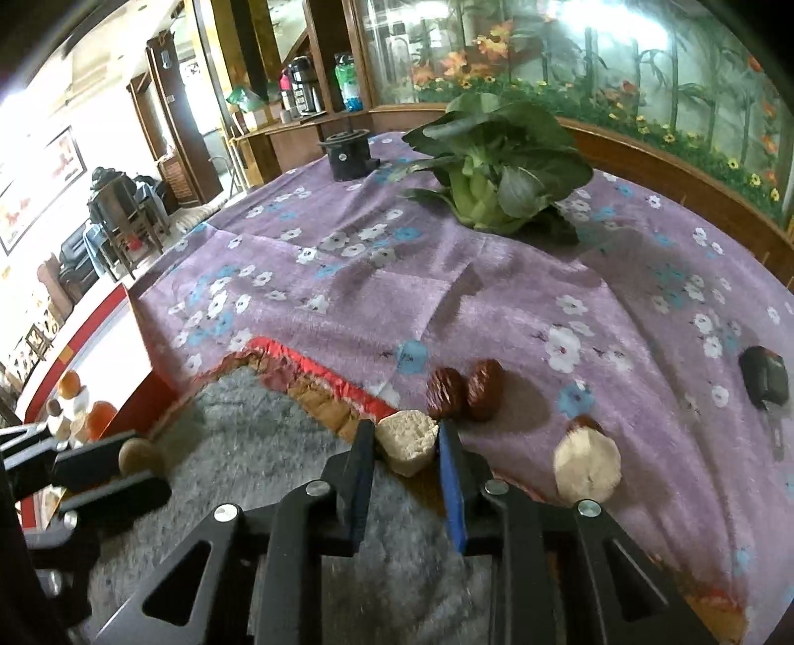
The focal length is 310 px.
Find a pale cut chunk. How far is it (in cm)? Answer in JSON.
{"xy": [407, 439], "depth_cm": 11.3}
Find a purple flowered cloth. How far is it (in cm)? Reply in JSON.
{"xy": [447, 298], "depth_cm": 18.4}
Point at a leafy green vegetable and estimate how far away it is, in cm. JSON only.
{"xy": [496, 164], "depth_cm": 18.0}
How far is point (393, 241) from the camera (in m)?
0.241
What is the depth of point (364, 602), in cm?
9.2
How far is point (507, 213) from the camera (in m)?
0.184
